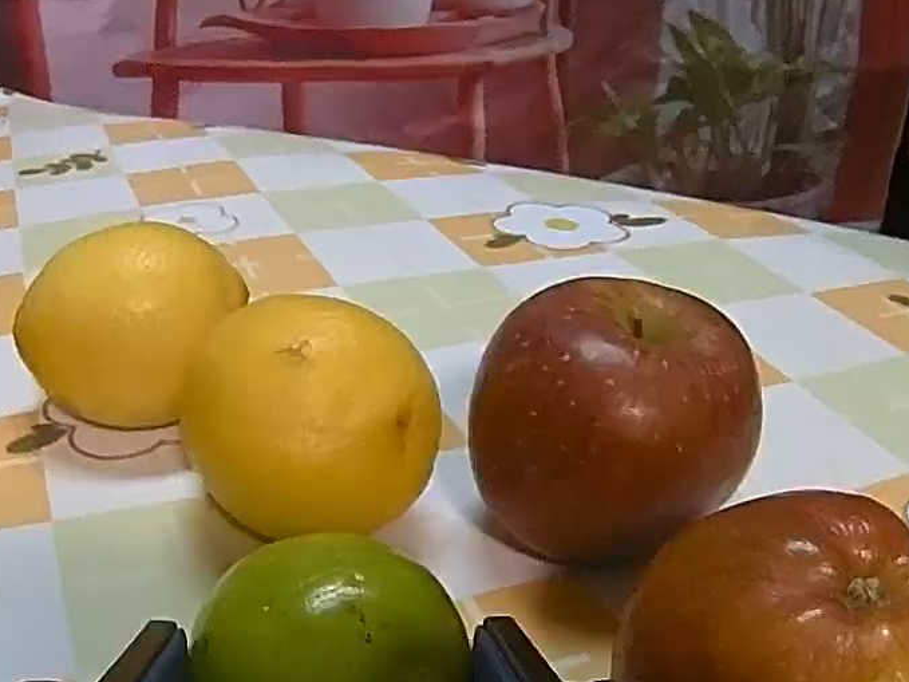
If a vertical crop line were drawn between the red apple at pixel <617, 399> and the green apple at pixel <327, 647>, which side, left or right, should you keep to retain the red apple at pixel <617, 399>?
right
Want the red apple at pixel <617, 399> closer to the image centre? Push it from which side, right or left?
right
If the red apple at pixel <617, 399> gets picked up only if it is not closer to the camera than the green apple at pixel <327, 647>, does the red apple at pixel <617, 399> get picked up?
yes
